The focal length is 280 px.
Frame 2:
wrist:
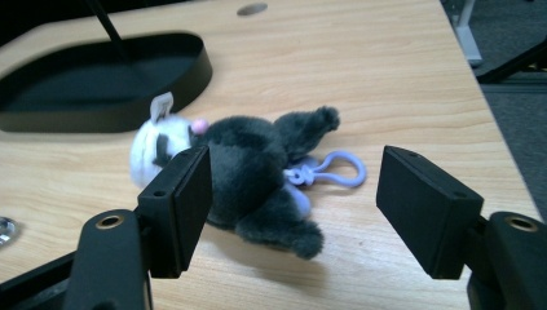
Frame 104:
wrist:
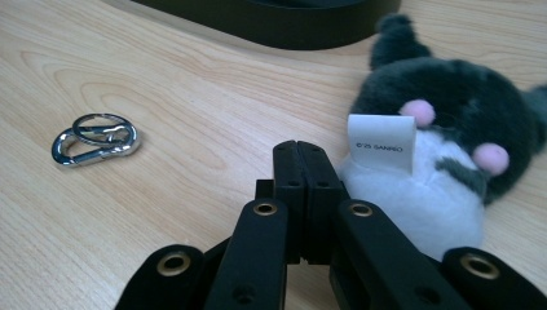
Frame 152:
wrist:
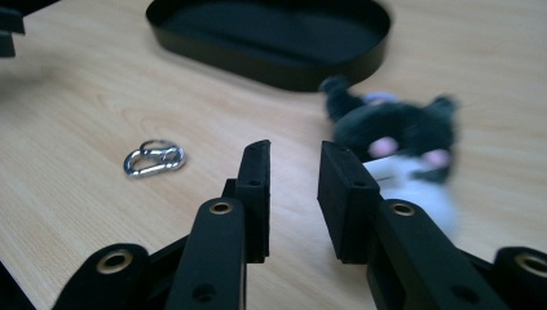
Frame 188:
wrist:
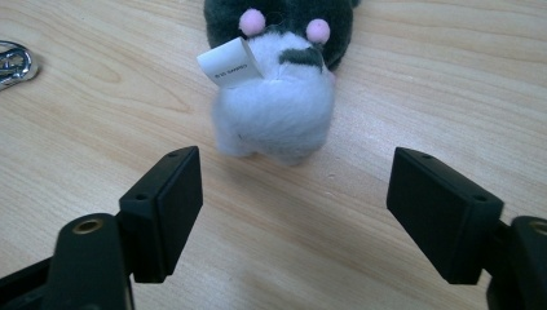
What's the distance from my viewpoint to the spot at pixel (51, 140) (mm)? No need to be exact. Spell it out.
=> one hundred fifty-eight millimetres
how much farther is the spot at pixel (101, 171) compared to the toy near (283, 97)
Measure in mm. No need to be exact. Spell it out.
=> fifty-one millimetres
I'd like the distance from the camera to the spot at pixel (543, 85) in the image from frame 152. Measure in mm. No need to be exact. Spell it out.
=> two hundred thirty-one millimetres
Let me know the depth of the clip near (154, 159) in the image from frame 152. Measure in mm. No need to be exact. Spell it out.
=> two hundred nineteen millimetres
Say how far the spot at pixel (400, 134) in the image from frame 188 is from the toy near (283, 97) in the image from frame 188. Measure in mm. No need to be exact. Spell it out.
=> eighty millimetres
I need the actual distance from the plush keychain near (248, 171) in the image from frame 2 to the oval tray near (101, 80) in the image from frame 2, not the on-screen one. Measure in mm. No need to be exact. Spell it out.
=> three hundred fourteen millimetres
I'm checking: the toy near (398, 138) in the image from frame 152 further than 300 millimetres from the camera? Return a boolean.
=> false
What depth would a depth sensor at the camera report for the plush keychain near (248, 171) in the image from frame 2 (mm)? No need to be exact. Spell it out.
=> one hundred forty-four millimetres
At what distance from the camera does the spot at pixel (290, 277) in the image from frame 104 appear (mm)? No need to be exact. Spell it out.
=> one hundred seventeen millimetres
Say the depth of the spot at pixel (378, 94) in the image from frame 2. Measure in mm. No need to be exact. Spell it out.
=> two hundred thirty-four millimetres
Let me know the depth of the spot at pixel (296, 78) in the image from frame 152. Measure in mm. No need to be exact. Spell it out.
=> two hundred forty-five millimetres
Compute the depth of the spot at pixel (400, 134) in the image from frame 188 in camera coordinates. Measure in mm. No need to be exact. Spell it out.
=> one hundred forty-eight millimetres
